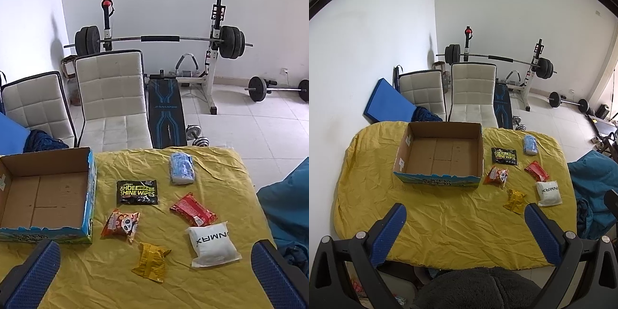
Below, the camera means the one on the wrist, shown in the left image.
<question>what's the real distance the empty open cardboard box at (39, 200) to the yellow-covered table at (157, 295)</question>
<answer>Roughly 45.0 centimeters.</answer>
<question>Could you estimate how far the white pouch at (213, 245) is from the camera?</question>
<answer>Roughly 52.0 centimeters from the viewpoint.</answer>
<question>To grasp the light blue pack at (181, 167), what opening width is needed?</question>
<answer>About 7.1 centimeters, judging by the image.</answer>
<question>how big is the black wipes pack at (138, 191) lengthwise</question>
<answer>I'd say 12.2 centimeters.</answer>
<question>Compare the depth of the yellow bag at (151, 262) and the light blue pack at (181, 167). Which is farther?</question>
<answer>It's the light blue pack.</answer>
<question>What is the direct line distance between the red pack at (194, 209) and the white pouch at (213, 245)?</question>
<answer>Approximately 12.5 centimeters.</answer>
